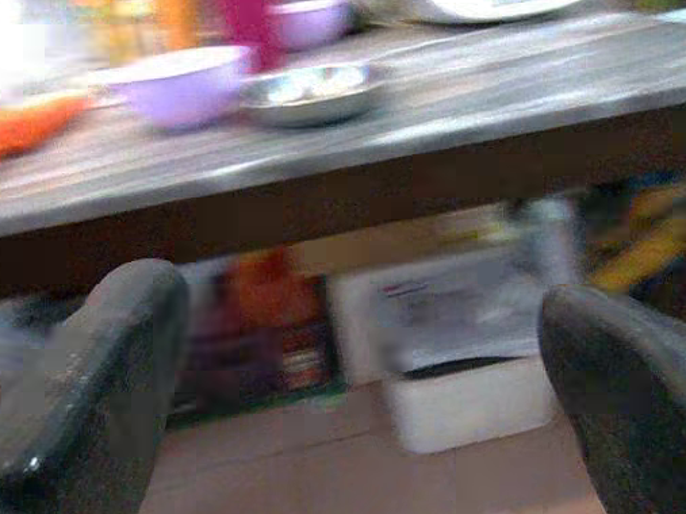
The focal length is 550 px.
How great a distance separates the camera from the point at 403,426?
101.2 cm

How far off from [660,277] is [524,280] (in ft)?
0.71

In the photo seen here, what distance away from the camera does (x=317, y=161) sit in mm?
457

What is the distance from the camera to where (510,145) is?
47.6 cm

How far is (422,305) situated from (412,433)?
239 millimetres

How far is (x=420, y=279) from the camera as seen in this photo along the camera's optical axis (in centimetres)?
105.8

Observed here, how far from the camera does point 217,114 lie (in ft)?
1.84

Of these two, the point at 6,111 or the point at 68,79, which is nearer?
the point at 6,111

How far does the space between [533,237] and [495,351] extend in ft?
0.83

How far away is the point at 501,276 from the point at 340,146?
25.23 inches

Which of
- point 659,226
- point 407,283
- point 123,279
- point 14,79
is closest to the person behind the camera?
point 123,279

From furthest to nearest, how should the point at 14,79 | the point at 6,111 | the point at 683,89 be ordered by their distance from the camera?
1. the point at 14,79
2. the point at 6,111
3. the point at 683,89

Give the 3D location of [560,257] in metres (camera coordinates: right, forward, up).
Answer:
(0.391, 0.998, -0.002)

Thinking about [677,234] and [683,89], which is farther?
[677,234]

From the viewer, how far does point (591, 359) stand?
8.5 centimetres

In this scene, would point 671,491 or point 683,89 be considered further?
point 683,89

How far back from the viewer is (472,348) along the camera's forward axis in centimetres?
90.4

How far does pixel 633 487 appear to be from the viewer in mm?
74

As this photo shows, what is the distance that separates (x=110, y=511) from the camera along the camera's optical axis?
0.07 meters

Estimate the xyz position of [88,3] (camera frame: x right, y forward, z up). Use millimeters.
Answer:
(-420, 903, 419)

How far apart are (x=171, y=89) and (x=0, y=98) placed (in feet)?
1.23

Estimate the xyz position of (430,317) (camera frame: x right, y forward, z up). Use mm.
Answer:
(154, 967, -106)

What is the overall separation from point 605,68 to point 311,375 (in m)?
0.84
